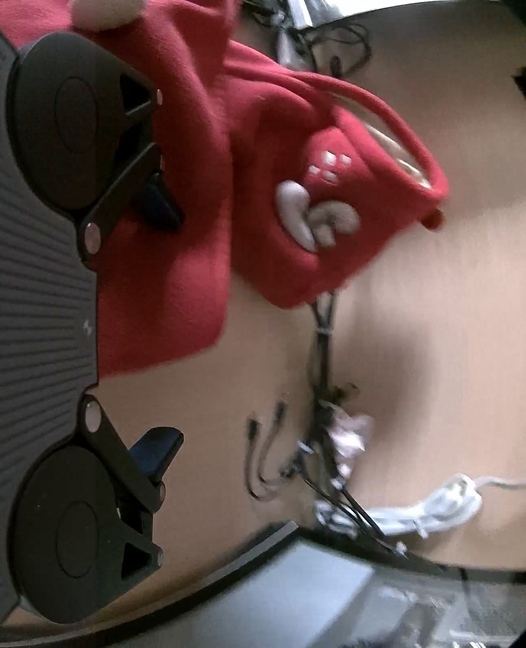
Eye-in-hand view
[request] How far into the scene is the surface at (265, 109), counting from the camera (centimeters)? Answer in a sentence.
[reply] The depth is 15.0 centimetres.
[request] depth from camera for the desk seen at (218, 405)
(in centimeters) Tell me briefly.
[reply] About 22.9 centimetres from the camera.
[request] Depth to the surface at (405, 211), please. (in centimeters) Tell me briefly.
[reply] 15.2 centimetres or so.
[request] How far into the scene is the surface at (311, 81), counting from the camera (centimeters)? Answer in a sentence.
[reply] It's about 15.5 centimetres away.
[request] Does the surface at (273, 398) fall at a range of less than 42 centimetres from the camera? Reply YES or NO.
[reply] YES
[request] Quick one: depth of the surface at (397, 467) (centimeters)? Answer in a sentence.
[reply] It's roughly 26.9 centimetres from the lens.
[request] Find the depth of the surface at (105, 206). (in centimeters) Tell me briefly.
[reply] Estimated at 6.0 centimetres.
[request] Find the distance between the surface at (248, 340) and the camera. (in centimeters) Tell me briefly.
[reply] 25.0 centimetres from the camera.
